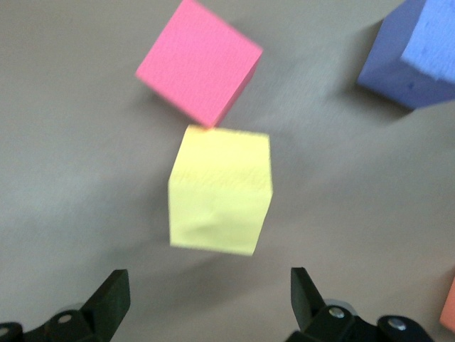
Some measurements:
To line the tool tip up with the purple block at pixel (409,65), do you move up or down in the image?
up
For alignment with the yellow block at pixel (220,181), how much vertical motion in the tool frame does the gripper need (centimetres)? A rough figure will do. Number only. Use signs: + is down.
-5
how far to the pink block at pixel (200,64) from gripper tips in each direction
In centimetres, please. A rough figure will do. Number only. Count left and down and forward as positive.
1, -13, 3
Measure the sideways offset of the purple block at pixel (409,65) from the jaws. In centimetres, please. A rough figure will do. Number only. Use signs: + is left.
-13
